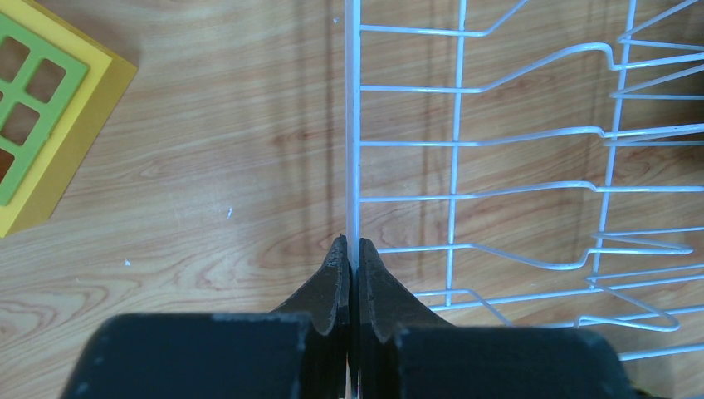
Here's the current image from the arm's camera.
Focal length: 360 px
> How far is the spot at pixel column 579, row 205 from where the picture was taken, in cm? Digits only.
26.1
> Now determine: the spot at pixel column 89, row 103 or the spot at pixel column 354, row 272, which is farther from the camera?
spot at pixel column 89, row 103
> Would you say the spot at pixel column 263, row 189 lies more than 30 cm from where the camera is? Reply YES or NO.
NO
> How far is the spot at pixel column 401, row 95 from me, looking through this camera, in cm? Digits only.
21.6
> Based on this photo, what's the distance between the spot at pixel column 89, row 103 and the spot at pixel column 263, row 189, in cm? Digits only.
9.1
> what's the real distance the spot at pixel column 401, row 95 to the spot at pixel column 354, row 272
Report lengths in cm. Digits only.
14.1
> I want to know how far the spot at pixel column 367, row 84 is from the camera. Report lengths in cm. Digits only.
21.1
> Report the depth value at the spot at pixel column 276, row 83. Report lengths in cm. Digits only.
20.0
